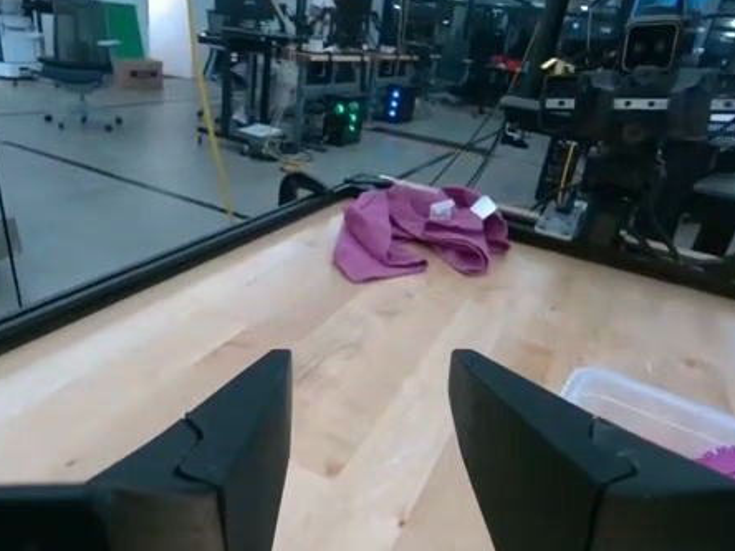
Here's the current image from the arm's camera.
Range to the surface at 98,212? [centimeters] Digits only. 256.1
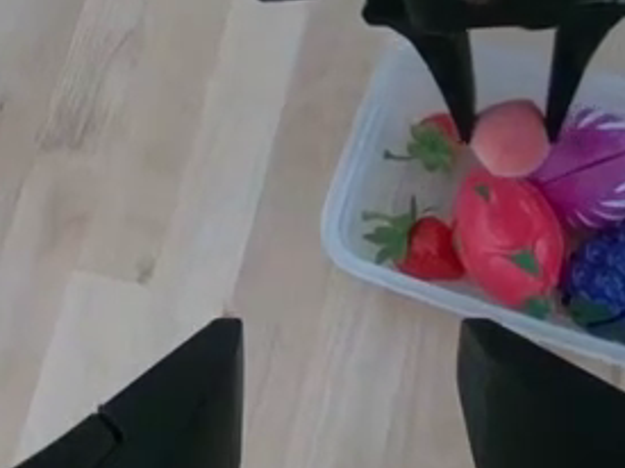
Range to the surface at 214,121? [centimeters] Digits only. 41.1
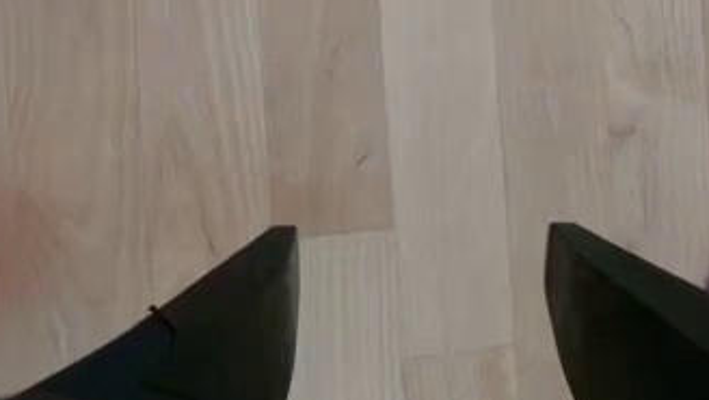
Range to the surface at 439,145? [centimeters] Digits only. 27.9
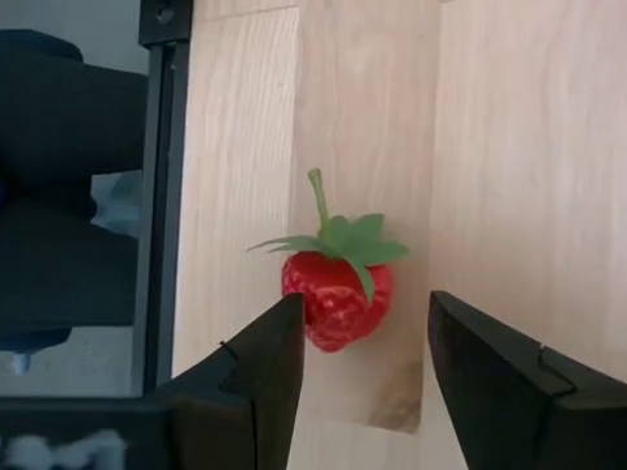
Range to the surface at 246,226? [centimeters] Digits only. 14.8
